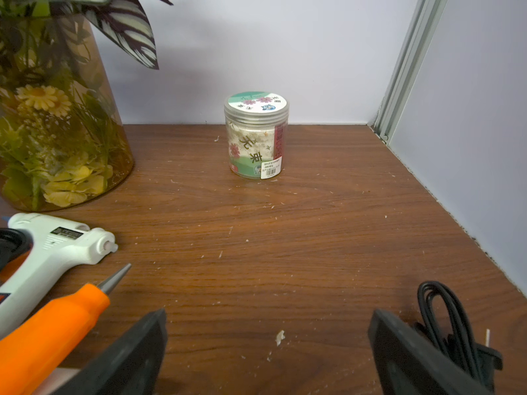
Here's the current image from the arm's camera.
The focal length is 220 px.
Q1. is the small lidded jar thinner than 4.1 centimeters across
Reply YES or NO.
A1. NO

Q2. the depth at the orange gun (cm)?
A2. 11.9 centimeters

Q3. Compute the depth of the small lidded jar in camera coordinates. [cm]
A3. 27.8 centimeters

